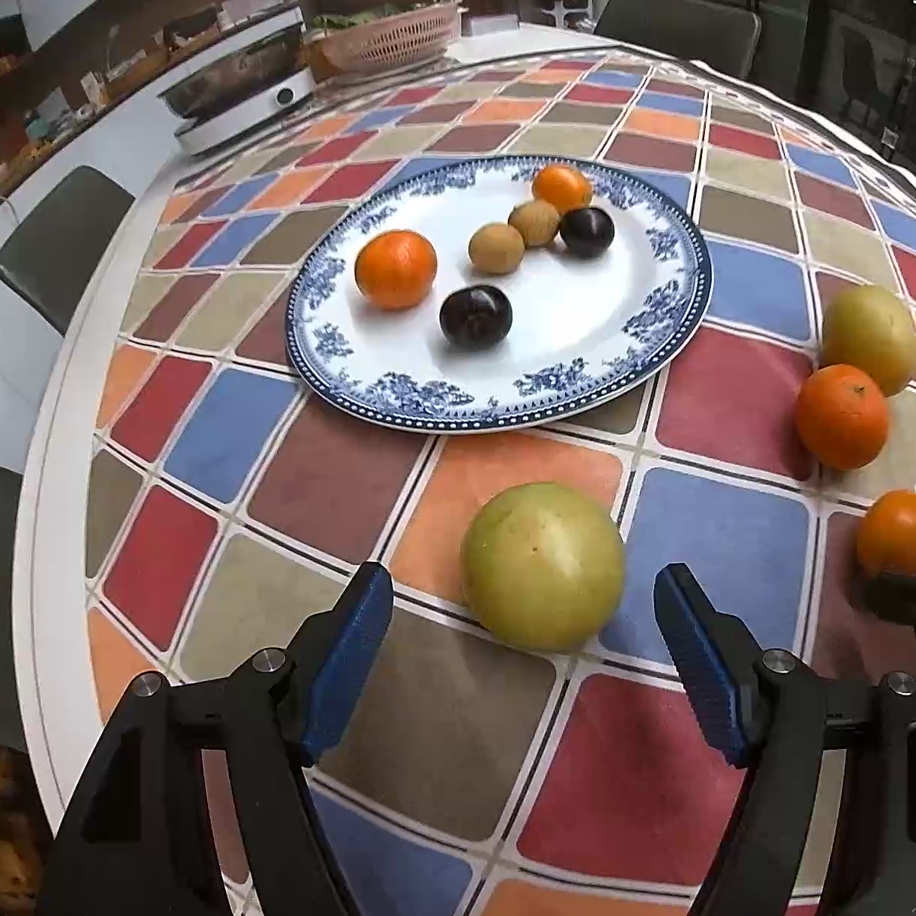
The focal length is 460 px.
Which side of the yellow-green fruit near (542, 566) is the inner side, facing the small orange near (896, 531), in the image, left or right?
1) left
2) right
2
After the small orange near (896, 531) and the yellow-green fruit near (542, 566) trade places, the small orange near (896, 531) ends up on which side of where it started in the image, right or left?
1) right
2) left
2
